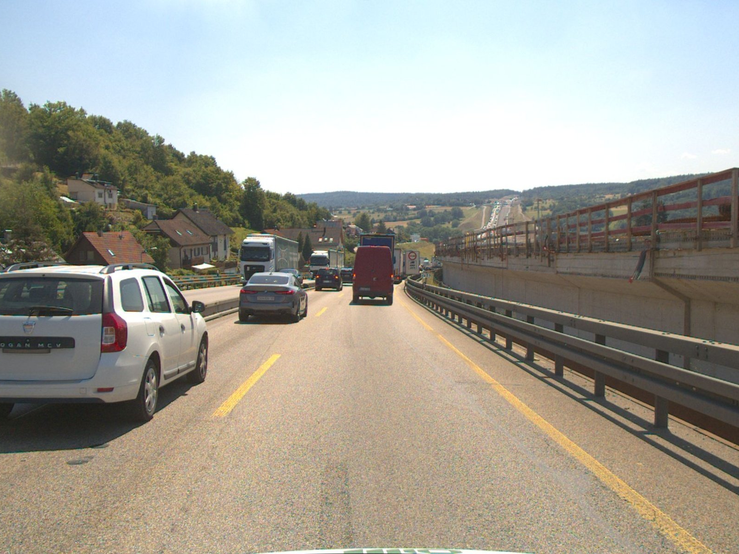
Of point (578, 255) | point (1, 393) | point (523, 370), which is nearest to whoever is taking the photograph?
point (1, 393)

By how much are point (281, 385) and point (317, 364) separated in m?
2.40

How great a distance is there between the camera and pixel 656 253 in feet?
69.4

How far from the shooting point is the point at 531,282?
40.1 metres

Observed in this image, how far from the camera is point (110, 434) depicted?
22.7 ft

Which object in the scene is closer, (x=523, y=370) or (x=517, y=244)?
(x=523, y=370)

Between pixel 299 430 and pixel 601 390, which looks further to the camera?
pixel 601 390

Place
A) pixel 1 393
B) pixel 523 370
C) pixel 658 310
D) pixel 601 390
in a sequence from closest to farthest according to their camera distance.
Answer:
pixel 1 393 → pixel 601 390 → pixel 523 370 → pixel 658 310

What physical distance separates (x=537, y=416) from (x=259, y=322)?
47.7ft

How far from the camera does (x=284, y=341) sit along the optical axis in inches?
636

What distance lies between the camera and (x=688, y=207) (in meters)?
19.1

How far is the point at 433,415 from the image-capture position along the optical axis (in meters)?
8.19

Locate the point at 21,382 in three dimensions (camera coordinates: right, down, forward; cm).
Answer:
(-286, 83, 612)

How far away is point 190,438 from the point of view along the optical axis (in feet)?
22.2

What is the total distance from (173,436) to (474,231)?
47481 mm

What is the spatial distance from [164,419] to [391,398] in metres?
2.86

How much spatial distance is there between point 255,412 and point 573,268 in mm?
22820

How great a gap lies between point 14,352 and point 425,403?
181 inches

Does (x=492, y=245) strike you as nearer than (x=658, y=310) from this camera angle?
No

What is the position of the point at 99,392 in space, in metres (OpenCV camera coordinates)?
(-2.25, 0.92, 6.21)

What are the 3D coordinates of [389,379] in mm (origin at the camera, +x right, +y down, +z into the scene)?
(283, 1413, 10827)

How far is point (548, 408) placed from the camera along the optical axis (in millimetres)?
8777

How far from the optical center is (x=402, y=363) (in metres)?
12.9
